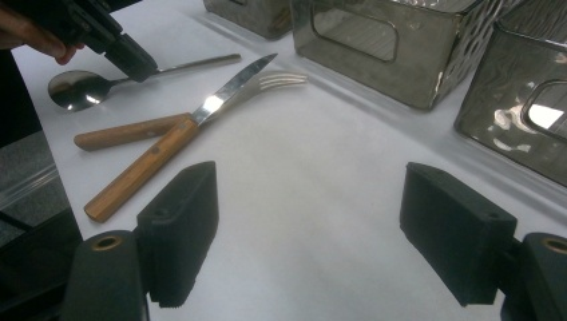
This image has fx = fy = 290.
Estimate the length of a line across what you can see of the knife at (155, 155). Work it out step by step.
True size ≈ 18.8 cm
Edges: (90, 217), (258, 59)
Apparent size = √((258 − 90)² + (217 − 59)²) = 231 px
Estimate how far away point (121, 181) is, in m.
0.203
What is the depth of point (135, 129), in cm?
23.9
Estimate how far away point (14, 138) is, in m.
1.125
